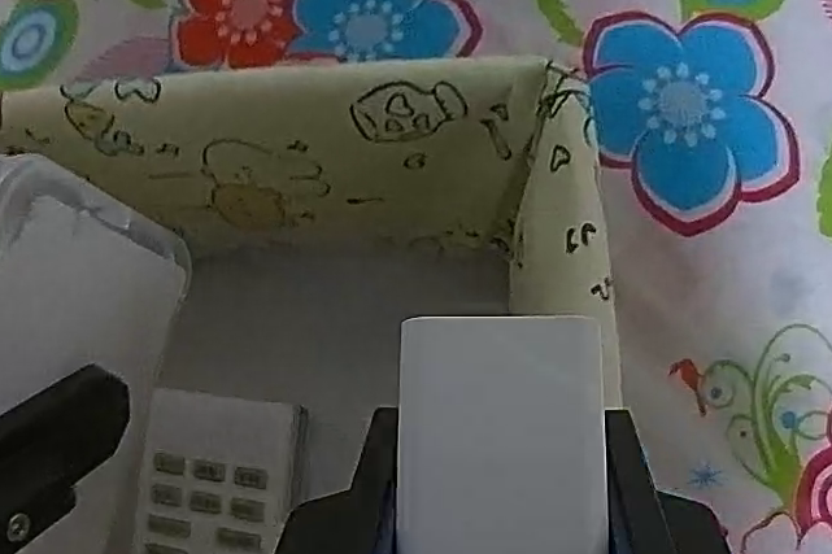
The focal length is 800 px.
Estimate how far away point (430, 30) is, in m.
0.28
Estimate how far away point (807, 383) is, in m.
0.23
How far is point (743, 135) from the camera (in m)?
0.26
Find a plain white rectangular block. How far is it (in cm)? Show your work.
Pixel: (501, 409)
Edge pixels: (397, 498), (606, 498)
Size in the image = 606 - 397 = 209 px
Actual size: about 2.5 cm
Depth = focal length * actual size / size in the image = 800 * 2.5 / 209 = 9.6 cm
